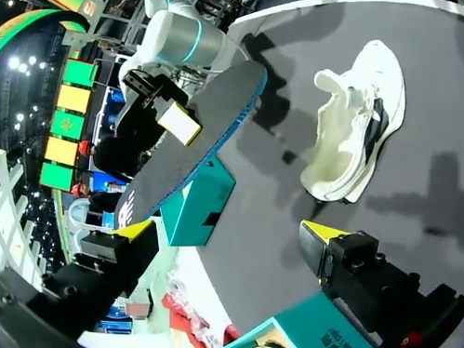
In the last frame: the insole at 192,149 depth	16.0 cm
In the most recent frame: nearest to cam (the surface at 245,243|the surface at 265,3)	the surface at 245,243
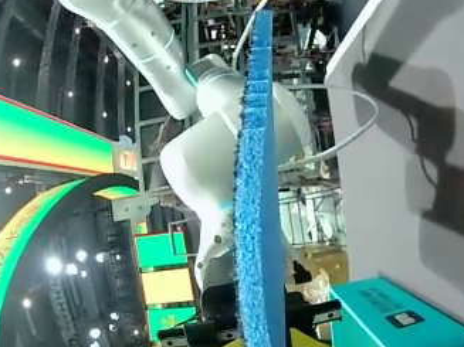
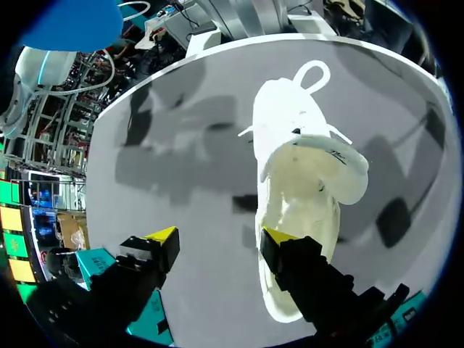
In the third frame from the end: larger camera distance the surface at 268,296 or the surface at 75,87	the surface at 75,87
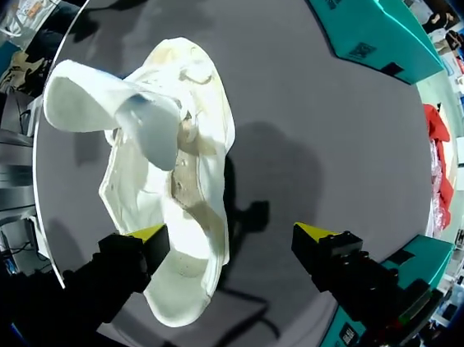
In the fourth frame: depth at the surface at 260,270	21.0 cm
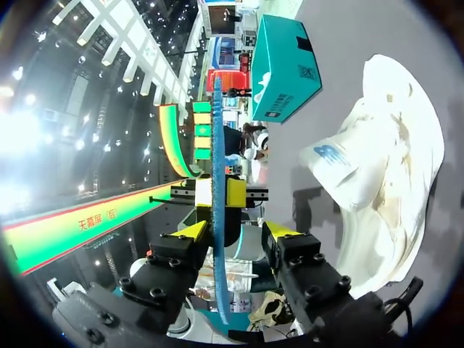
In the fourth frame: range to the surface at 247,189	20.7 cm
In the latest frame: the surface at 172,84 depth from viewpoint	662.8 cm
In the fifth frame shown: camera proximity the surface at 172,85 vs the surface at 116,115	the surface at 116,115
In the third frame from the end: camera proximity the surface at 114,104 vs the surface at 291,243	the surface at 291,243
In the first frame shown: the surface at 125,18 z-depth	144.7 cm
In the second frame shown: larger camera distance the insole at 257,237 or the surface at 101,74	the surface at 101,74
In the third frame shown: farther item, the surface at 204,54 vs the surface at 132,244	the surface at 204,54
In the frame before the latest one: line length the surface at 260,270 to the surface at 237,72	26.9 cm
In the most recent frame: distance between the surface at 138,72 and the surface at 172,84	241.7 cm
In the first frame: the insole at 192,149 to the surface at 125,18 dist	242.9 cm
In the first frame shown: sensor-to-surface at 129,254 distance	7.1 cm
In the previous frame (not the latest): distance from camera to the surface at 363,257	5.5 cm
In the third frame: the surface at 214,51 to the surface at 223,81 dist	13.1 cm
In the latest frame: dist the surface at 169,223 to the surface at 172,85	700.4 cm
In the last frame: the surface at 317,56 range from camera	29.3 cm
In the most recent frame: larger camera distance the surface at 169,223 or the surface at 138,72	the surface at 169,223
